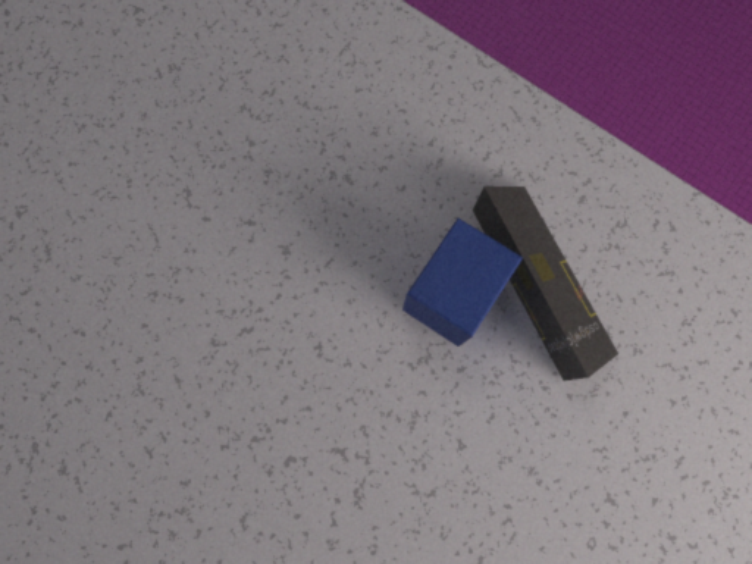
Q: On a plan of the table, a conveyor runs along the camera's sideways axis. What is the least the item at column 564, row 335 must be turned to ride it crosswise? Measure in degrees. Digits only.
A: 25
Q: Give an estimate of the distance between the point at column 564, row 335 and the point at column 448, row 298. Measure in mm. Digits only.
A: 74
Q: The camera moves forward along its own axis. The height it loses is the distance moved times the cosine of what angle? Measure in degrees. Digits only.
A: 13
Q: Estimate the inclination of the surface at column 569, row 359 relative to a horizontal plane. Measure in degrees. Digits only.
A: 89
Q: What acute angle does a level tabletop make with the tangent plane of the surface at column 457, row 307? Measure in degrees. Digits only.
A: 0
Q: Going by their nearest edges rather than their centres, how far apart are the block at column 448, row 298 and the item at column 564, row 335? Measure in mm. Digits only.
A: 5
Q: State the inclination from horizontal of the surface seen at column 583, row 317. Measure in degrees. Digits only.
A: 46
